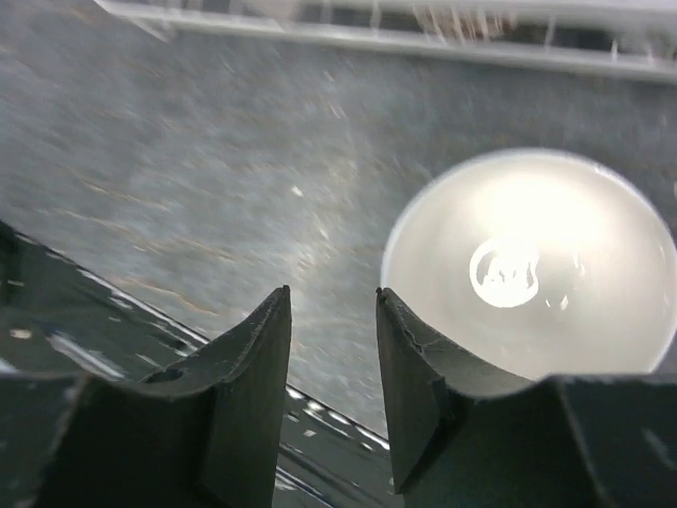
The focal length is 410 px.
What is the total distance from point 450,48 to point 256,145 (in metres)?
0.13

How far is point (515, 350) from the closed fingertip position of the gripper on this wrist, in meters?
0.13

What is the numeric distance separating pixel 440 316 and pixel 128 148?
9.83 inches

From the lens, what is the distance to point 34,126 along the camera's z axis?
32.5 cm

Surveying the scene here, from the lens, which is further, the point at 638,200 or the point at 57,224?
the point at 57,224

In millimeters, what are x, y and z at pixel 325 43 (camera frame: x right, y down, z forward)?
(-8, -129, 251)

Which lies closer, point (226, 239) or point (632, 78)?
point (632, 78)

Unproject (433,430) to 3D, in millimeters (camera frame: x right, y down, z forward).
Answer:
(14, 25, 60)

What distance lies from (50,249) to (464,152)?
32.6cm

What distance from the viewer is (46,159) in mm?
325

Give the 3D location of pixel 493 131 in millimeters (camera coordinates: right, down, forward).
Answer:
(86, -69, 229)

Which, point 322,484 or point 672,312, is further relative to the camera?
point 322,484

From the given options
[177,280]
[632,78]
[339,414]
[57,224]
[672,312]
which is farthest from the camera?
[57,224]

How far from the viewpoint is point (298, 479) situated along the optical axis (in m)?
0.28

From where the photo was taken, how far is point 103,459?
34mm

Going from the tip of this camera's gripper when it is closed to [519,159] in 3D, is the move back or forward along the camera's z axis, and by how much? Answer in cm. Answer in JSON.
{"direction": "forward", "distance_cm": 5.0}

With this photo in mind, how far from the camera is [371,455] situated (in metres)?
0.27

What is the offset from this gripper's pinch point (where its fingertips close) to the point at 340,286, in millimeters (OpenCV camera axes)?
(3, 3, 115)

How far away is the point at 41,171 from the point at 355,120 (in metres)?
0.26

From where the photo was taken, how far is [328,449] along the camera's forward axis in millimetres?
276

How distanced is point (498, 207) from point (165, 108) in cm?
23.2

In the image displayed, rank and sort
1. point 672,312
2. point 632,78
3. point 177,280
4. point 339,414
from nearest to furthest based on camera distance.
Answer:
point 672,312, point 632,78, point 339,414, point 177,280

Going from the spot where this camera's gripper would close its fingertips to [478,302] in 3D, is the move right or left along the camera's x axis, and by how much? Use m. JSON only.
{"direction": "right", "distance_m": 0.079}

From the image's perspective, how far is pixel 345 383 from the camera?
26.9 centimetres

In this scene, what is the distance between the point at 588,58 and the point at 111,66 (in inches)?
12.21

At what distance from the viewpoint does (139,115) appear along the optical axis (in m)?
0.30

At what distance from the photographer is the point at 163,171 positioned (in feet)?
0.96
